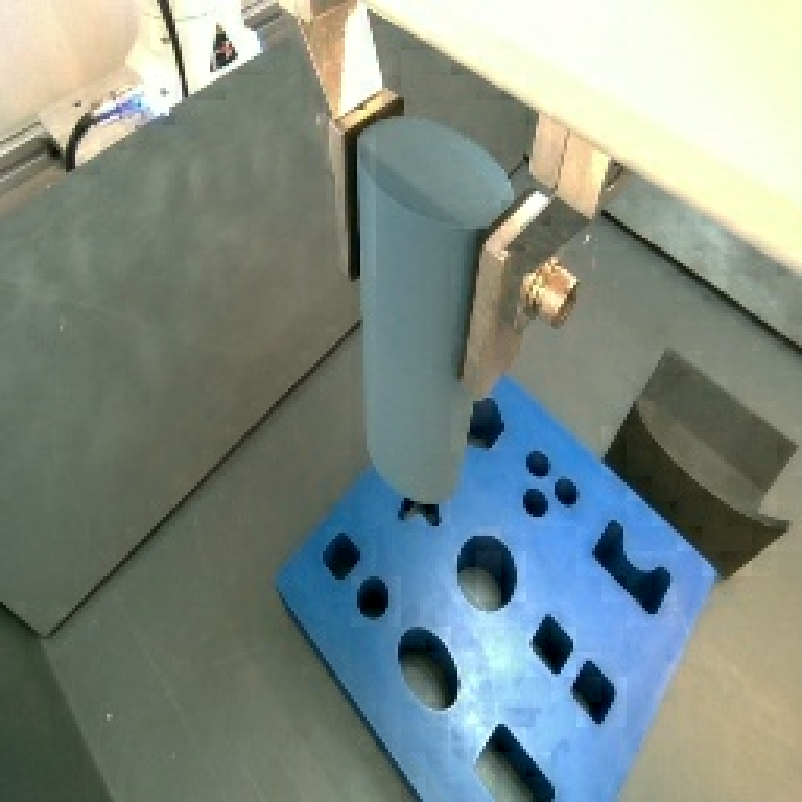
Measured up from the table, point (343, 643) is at 5.0 centimetres.
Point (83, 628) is 0.0 centimetres above the table.
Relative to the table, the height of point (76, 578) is 2.1 centimetres.
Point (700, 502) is 4.2 centimetres above the table.
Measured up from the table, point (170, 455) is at 3.0 centimetres.
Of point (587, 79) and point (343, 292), point (587, 79) is higher.
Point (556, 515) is 4.8 centimetres above the table.
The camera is 39.5 centimetres above the table.
